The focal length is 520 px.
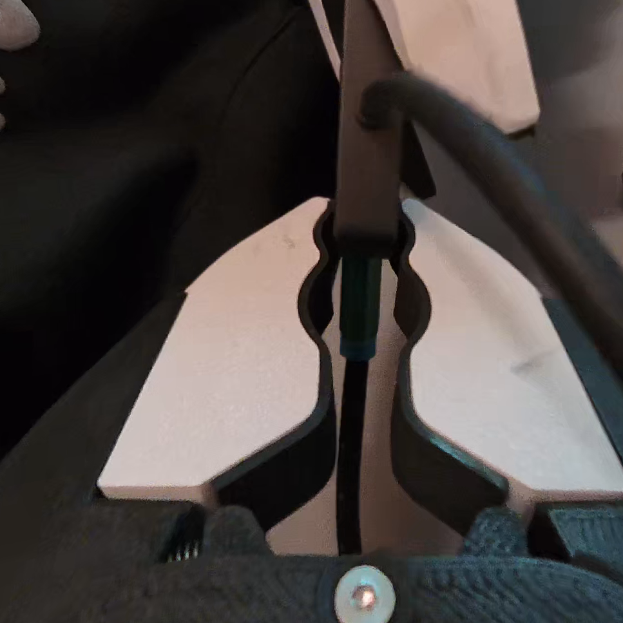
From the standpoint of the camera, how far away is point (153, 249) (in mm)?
296

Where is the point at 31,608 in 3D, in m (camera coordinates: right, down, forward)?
(-0.028, 0.029, 0.061)

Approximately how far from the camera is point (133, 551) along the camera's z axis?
0.210 ft

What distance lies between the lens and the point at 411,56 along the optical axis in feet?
0.265

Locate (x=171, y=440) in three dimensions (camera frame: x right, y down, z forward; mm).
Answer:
(-18, 16, 74)

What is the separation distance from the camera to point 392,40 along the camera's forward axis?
0.086m

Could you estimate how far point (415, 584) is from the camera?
5.5cm

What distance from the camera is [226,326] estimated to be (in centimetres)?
9.0

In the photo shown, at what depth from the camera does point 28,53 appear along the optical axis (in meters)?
0.260

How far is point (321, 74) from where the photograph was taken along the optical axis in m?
0.305

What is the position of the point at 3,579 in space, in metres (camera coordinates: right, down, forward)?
(-0.032, 0.027, 0.063)

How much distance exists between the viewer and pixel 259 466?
7.1 cm
